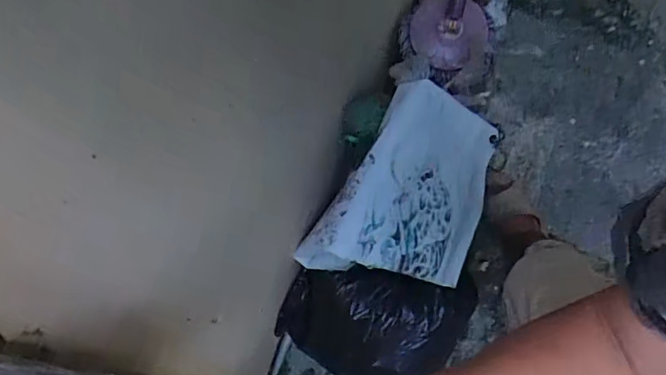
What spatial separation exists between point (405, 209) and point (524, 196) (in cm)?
44.2

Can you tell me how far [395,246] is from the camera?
0.848 m

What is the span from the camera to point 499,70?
121.3cm

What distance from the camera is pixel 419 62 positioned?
1.038m

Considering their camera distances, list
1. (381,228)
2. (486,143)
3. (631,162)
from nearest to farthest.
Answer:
(381,228) < (486,143) < (631,162)

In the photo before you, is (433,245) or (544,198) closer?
(433,245)

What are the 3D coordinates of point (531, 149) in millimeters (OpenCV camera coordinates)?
(481, -91, 1235)

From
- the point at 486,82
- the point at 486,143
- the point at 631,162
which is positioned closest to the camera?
the point at 486,143

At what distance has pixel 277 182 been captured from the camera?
0.968 meters

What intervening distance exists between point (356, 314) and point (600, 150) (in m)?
0.747

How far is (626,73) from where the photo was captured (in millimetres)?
1276

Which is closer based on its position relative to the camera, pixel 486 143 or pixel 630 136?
pixel 486 143

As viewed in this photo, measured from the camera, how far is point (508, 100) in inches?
48.48

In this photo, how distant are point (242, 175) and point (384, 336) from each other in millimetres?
394

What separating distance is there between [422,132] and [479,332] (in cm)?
51.5

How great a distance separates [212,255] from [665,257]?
3.071ft

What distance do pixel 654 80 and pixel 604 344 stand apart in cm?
120.3

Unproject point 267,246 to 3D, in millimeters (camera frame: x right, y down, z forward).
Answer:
(-138, 126, 1083)

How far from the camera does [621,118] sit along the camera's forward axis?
123.3 centimetres

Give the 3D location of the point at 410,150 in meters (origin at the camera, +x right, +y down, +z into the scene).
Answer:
(0.130, -0.062, 0.859)

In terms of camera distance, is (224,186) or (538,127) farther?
(538,127)

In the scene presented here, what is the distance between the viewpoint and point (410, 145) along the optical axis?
0.860 meters

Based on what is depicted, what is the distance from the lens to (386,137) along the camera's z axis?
0.856 m
